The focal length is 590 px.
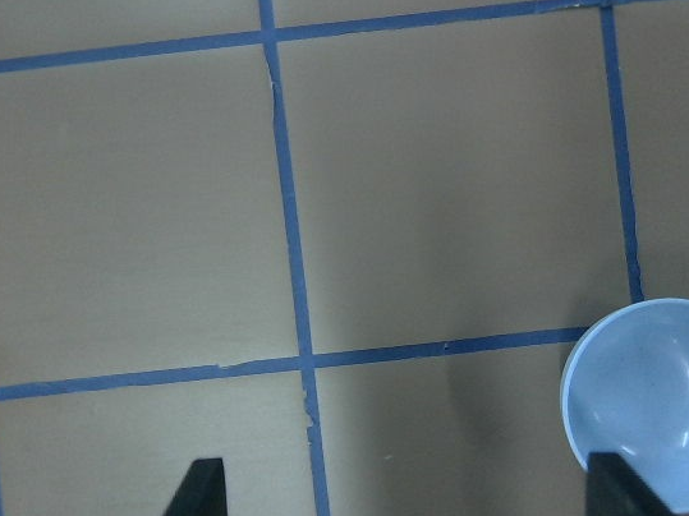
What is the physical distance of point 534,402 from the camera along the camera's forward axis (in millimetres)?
430

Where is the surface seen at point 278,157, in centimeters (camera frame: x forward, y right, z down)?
(43.8, -4.9, -7.4)

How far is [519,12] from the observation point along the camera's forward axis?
430 mm

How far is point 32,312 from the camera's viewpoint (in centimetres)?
44.4

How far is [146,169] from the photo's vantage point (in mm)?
441

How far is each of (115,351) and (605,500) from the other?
38.3 centimetres

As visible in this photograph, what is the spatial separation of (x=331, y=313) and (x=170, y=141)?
0.572 ft

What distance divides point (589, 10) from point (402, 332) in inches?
10.74

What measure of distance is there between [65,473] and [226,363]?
0.475 feet

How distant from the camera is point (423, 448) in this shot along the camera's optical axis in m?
0.43

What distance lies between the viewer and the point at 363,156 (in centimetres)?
43.5

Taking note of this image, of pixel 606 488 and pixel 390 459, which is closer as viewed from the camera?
pixel 606 488

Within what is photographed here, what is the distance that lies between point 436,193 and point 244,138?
0.482 feet

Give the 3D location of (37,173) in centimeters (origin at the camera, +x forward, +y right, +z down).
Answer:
(44.4, -22.8, -6.3)

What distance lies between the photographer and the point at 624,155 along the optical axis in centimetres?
42.7

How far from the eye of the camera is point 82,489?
44.2 centimetres

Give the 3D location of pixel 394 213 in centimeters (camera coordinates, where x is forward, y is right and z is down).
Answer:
(43.4, 3.7, -3.2)

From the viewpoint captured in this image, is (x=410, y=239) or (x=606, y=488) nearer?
(x=606, y=488)

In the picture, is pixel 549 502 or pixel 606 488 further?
pixel 549 502

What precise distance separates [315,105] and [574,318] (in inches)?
9.69

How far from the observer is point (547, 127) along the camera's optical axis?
43.0cm
